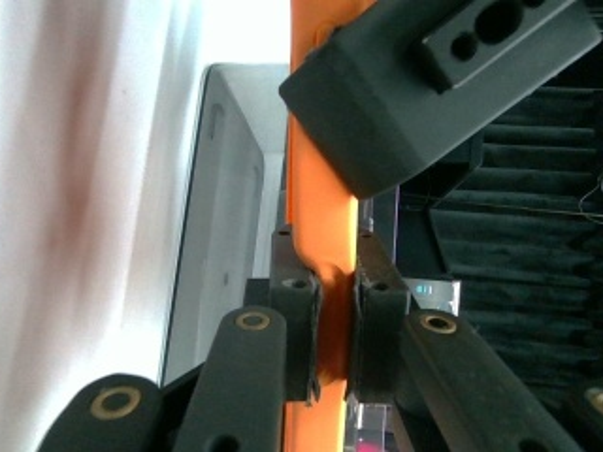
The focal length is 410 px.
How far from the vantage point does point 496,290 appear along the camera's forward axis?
6.902ft

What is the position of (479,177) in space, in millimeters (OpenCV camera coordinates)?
(902, -244, 2127)

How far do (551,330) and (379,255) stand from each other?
7.889 ft

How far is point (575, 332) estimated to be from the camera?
2093mm

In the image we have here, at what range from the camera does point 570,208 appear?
2.118 meters

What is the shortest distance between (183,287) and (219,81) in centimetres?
11.5

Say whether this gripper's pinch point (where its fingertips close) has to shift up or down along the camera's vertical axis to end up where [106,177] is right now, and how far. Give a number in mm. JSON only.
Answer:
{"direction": "up", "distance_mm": 22}

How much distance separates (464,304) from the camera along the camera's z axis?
6.899ft

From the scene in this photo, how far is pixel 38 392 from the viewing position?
10.5 centimetres

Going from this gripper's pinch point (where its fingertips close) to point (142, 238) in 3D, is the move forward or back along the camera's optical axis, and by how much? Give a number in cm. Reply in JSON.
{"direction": "forward", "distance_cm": 4.3}

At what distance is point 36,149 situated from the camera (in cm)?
9.9

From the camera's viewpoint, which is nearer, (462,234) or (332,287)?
(332,287)

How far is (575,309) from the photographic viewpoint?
82.58 inches

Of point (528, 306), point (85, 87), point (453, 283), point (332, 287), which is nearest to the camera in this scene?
point (332, 287)

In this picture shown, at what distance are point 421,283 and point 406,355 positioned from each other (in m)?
1.571

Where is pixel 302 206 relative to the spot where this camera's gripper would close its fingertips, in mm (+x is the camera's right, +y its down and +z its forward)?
(-3, -10, -37)

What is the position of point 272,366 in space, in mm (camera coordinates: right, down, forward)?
(-4, 20, 58)

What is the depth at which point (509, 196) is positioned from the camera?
2.125 meters

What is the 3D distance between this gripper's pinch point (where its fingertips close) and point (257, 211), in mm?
241

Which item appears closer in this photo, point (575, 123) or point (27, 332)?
point (27, 332)

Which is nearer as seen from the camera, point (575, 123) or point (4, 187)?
point (4, 187)

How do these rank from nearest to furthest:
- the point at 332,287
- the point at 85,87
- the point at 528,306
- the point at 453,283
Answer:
the point at 332,287, the point at 85,87, the point at 453,283, the point at 528,306

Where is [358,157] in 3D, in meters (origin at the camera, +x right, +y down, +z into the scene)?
(0.008, -0.010, 0.060)

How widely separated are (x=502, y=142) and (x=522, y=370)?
115.4 cm

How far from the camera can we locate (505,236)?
211.5 centimetres

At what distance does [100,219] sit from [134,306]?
4.2cm

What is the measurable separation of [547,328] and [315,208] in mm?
2414
